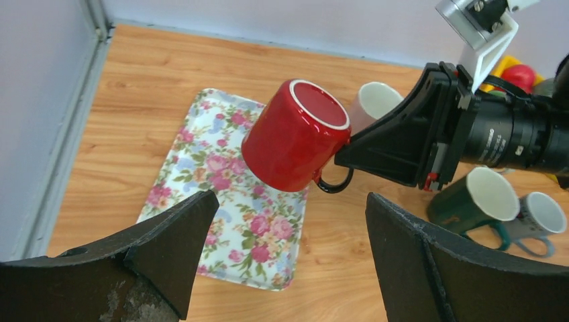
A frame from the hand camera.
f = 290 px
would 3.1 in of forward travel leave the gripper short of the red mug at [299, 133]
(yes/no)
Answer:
yes
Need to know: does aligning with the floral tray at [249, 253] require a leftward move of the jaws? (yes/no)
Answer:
yes
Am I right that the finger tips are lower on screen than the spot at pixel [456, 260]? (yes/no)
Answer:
no
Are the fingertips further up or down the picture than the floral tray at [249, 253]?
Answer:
up
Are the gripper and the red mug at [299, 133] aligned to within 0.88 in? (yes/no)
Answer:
no
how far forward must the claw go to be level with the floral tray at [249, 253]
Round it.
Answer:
about 7 cm
